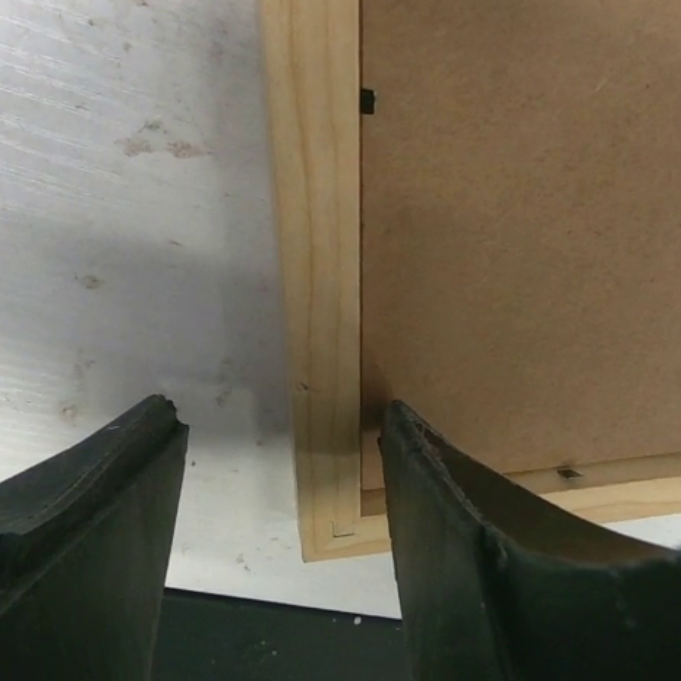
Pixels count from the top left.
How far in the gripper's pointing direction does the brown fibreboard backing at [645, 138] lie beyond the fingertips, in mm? 30 millimetres or so.
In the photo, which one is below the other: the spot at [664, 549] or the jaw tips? The spot at [664, 549] appears below the jaw tips in the photo.
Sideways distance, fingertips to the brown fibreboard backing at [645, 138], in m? About 0.074 metres right.
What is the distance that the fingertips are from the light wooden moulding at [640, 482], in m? It's 0.102 metres.
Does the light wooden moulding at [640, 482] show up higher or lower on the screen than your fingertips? In the picture, the light wooden moulding at [640, 482] appears lower than the fingertips.
